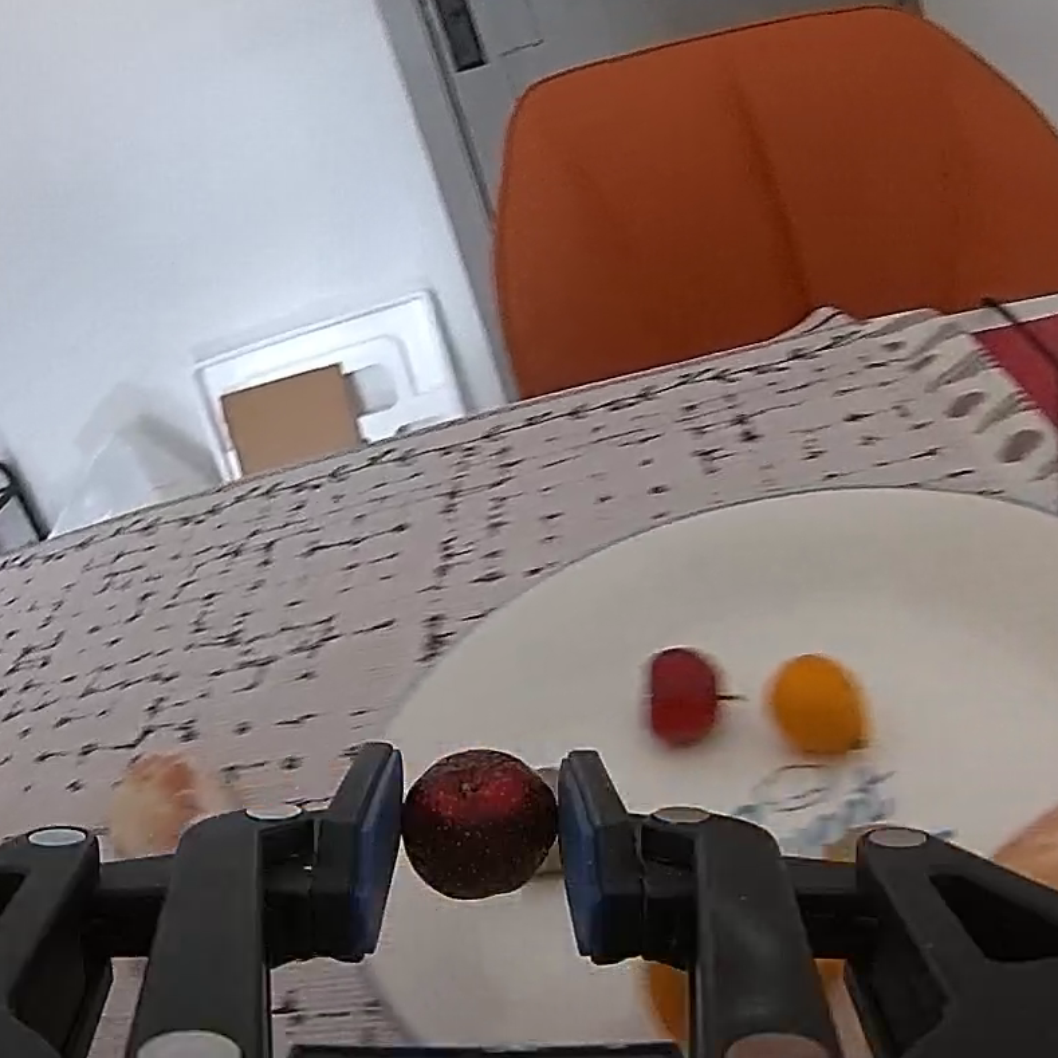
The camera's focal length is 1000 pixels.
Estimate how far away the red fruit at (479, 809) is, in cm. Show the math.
Actual span ≈ 1.9 cm
Edges: (479, 750), (479, 897)
Span in pixels = 897 - 750 = 147 px
Depth = focal length * actual span / span in pixels = 1000 * 1.9 / 147 = 12.9 cm
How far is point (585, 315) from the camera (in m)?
0.683
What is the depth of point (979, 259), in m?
0.675
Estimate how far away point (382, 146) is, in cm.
160.9
